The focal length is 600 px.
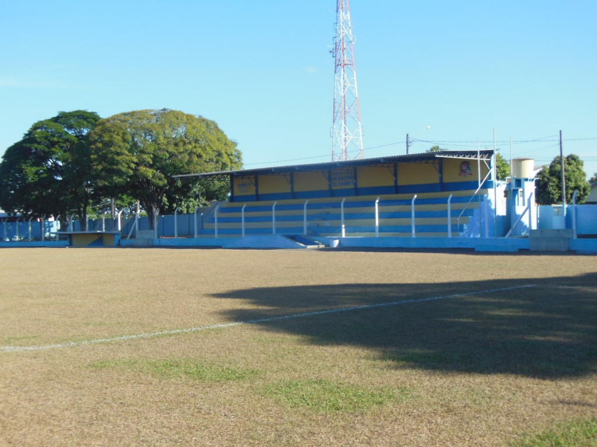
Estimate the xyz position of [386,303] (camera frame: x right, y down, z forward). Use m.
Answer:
(1.46, 1.33, 10.00)

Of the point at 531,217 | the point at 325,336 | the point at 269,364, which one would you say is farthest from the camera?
the point at 531,217

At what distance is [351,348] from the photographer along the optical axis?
21.9ft

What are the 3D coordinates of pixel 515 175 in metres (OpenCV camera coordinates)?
(12.02, -2.67, 33.41)

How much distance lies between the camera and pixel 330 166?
3744 cm

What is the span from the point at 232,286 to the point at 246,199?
30.8 meters

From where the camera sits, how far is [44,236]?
51688 millimetres

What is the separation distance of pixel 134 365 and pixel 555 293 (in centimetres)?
752

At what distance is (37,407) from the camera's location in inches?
196

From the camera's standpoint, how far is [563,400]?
4.66m

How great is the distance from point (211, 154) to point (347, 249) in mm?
18739

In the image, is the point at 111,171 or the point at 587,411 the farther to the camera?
the point at 111,171

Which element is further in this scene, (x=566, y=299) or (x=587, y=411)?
(x=566, y=299)

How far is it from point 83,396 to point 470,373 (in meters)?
3.45

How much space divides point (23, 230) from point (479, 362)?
53.0 metres

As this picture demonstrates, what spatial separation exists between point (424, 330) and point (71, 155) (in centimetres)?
4152

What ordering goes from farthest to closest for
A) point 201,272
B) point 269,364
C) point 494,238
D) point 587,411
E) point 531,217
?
point 531,217 → point 494,238 → point 201,272 → point 269,364 → point 587,411

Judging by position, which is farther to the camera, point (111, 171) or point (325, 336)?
point (111, 171)

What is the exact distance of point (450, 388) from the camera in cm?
507

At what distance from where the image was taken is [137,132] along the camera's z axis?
4297 centimetres

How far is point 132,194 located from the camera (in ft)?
147

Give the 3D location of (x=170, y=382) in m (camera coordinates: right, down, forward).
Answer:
(-1.19, 1.47, 5.59)

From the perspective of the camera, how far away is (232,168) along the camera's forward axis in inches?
1887
